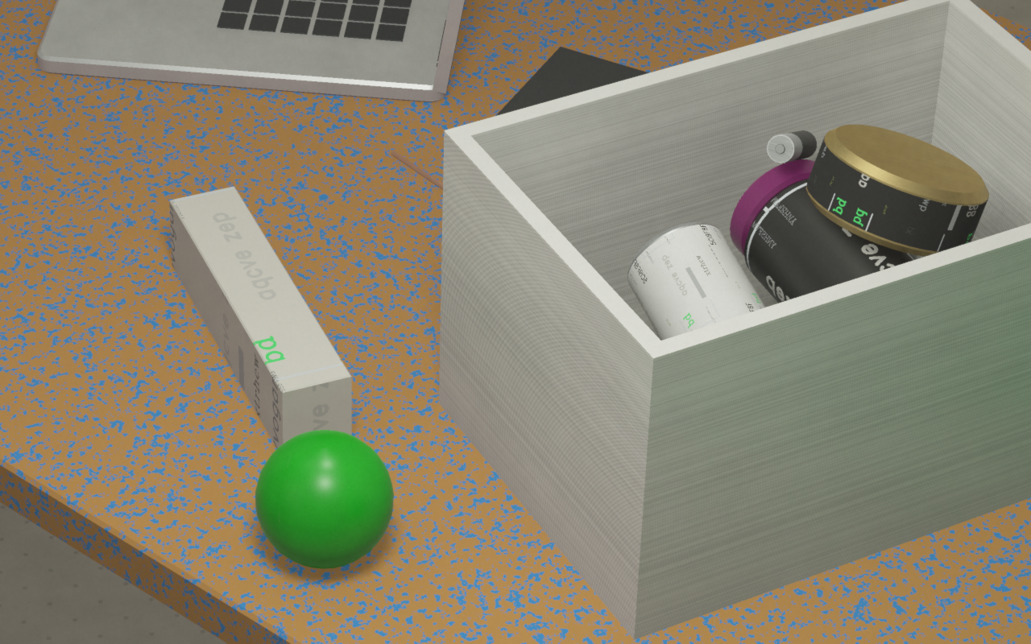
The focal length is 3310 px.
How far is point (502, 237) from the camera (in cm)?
157.7
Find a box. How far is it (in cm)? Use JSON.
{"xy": [258, 316], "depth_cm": 168.7}
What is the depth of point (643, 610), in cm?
156.1
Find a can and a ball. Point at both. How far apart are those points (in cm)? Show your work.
Can: at (896, 190), depth ≈ 157.4 cm
Ball: at (324, 499), depth ≈ 156.0 cm
Gap in the image plane ≈ 30.9 cm
Depth gap = 157.4 - 156.0 = 1.4 cm
Total distance = √(gap in the image plane² + depth gap²) = √(30.9² + 1.4²) = 30.9 cm
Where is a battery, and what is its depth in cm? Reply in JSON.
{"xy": [791, 146], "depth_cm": 163.4}
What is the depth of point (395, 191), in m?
1.856
